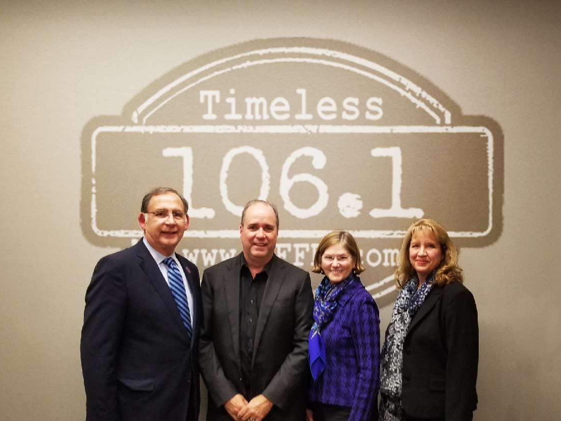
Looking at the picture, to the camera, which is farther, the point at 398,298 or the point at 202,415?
the point at 202,415

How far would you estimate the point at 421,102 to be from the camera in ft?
10.7

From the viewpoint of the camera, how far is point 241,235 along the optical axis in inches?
105

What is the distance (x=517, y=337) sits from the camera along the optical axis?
3186 mm

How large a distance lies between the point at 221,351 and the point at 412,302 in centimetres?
99

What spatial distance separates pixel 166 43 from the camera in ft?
10.9

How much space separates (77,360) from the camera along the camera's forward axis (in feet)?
10.8

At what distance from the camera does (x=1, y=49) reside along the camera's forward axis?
11.1 feet

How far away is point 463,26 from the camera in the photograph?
3.26m

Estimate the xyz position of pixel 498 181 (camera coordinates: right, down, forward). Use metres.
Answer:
(1.38, -0.19, 3.22)

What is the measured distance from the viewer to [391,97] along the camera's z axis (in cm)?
326

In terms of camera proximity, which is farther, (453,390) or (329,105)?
(329,105)

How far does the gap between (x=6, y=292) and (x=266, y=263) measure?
1808 mm

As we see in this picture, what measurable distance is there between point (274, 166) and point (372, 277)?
95 centimetres

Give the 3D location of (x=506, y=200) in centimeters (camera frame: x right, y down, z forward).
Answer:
(143, -6, 321)

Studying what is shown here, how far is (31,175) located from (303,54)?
1.93 metres

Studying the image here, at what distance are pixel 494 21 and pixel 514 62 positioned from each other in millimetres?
296

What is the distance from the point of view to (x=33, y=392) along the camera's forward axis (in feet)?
10.8

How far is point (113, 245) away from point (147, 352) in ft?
3.40

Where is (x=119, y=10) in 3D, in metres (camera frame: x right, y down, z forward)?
(-1.04, -1.30, 3.34)
